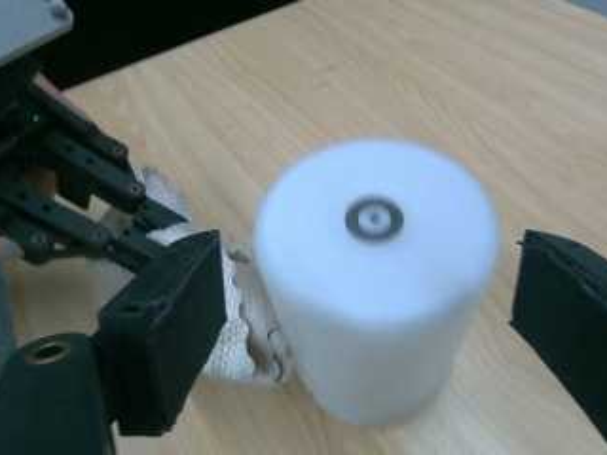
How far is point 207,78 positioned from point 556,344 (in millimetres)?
412

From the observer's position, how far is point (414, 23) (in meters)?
0.444

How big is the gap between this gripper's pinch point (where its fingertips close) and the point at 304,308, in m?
0.028

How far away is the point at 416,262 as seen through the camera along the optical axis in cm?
12.7

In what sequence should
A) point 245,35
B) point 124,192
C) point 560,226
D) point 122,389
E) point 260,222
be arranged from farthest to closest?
point 245,35
point 560,226
point 124,192
point 260,222
point 122,389

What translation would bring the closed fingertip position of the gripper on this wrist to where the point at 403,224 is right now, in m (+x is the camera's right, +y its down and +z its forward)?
(0.016, -0.007, 0.023)

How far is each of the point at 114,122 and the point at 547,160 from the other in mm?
376

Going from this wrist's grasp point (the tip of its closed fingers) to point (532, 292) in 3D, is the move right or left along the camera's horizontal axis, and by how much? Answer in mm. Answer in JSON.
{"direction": "right", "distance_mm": 33}

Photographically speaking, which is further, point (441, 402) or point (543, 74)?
point (543, 74)

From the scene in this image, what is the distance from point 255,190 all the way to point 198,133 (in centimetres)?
9.2

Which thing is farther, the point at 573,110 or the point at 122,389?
the point at 573,110

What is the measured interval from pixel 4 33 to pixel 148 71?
319mm

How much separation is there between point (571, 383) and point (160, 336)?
76 mm

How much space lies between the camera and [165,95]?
41.2 centimetres

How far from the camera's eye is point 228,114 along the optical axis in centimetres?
38.1

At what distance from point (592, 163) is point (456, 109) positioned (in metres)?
0.115

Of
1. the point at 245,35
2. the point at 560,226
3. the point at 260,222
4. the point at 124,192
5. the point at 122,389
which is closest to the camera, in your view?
the point at 122,389

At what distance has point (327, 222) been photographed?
0.138m

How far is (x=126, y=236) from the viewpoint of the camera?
19.6 cm

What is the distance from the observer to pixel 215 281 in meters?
0.094

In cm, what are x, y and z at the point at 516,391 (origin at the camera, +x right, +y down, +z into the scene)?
(11.1, 8.6, 20.6)

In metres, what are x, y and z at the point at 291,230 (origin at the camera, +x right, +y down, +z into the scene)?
(-0.004, 0.001, 0.138)

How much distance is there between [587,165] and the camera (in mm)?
291

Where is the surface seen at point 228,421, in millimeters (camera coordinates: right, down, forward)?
(-39, 102, 219)

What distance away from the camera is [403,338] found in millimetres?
124

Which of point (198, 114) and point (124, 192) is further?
point (198, 114)

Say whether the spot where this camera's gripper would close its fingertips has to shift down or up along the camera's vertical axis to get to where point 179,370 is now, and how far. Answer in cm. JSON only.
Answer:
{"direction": "down", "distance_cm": 1.9}
